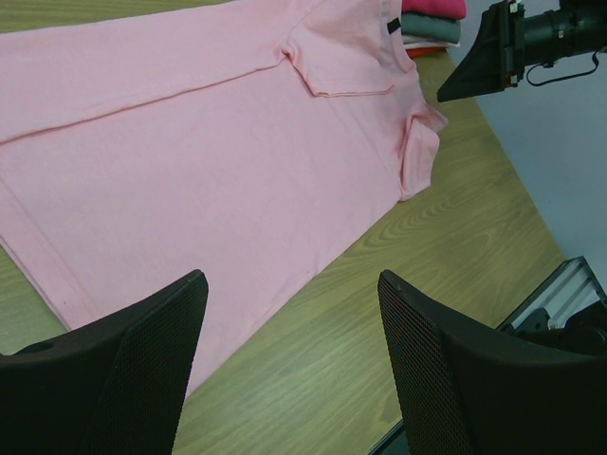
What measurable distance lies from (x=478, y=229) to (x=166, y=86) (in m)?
0.489

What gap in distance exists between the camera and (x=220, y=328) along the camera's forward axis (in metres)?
0.332

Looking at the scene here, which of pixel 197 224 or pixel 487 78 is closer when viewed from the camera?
pixel 197 224

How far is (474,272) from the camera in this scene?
0.546 meters

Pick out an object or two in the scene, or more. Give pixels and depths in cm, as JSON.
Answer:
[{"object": "grey t-shirt", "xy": [432, 28], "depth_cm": 63.2}]

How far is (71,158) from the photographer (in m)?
0.320

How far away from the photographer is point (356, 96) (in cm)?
54.6

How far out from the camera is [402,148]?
21.60 inches

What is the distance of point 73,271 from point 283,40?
1.292 ft

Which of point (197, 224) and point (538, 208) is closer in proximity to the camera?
point (197, 224)

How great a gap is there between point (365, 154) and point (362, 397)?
30.7cm

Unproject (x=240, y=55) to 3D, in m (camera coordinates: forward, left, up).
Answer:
(0.460, 0.082, 0.220)

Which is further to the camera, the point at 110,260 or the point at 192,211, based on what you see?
the point at 192,211

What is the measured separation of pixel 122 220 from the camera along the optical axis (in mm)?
323

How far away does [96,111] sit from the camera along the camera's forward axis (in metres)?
0.345

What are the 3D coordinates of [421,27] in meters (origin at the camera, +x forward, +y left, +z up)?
(0.615, -0.193, 0.343)

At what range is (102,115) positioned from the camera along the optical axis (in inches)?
13.66

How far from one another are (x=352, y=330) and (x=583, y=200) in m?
0.562
